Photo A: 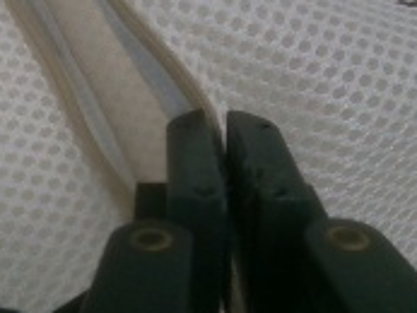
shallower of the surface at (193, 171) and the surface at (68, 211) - The surface at (193, 171)
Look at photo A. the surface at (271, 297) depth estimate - 3 inches
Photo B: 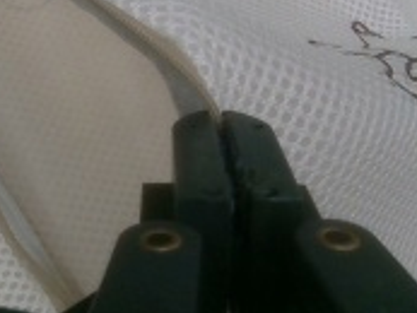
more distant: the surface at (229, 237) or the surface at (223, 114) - The surface at (223, 114)
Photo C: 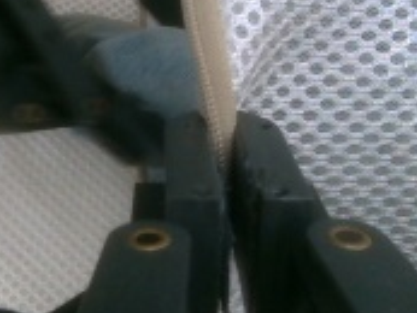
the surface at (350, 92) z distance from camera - 5 inches
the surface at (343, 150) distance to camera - 5 inches
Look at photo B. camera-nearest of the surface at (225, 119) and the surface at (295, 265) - The surface at (295, 265)
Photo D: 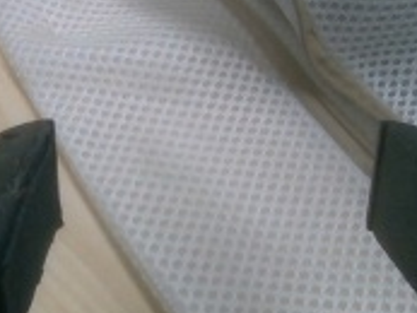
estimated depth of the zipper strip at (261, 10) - 8 inches
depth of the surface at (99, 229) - 7 inches
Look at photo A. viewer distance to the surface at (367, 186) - 5 inches
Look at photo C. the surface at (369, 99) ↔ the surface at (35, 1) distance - 3 inches
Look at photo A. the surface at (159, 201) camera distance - 3 inches
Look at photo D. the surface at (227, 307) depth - 6 inches
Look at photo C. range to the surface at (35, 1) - 5 inches
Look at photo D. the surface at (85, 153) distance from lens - 7 inches
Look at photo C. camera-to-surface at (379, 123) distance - 5 inches
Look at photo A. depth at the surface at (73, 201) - 4 inches
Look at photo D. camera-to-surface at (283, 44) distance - 8 inches
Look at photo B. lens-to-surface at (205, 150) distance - 4 inches
